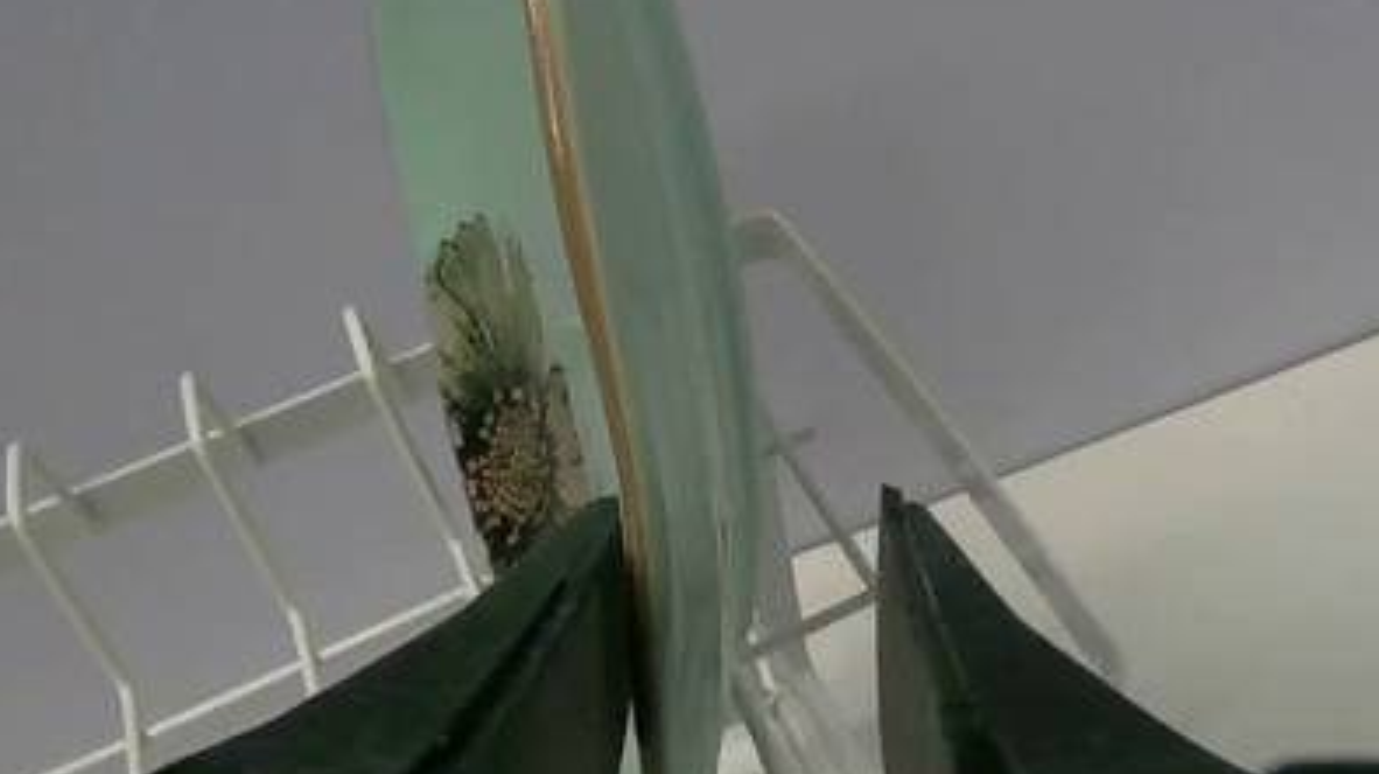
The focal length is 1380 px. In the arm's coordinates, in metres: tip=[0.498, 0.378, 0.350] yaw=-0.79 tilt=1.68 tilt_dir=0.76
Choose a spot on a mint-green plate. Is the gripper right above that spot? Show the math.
Mint-green plate: at (558, 12)
Where the gripper would land: (751, 535)
Error right in the image: about -0.008 m
Error up in the image: about 0.022 m
Image right, in the arm's axes = (cos(yaw), sin(yaw)) = (cos(-0.79), sin(-0.79)) = (0.704, -0.710)
Image up, in the arm's axes = (-sin(yaw), cos(yaw)) = (0.710, 0.704)
Move = error right * image right + error up * image up = -0.008 * (0.704, -0.710) + 0.022 * (0.710, 0.704) = (0.010, 0.021) m
New position = tip + move = (0.498, 0.378) + (0.010, 0.021) = (0.508, 0.399) m
Distance to move = sqrt(0.010^2 + 0.021^2) = 0.023 m
Lined up (within 0.02 m)? 0.023 >= 0.02, so no
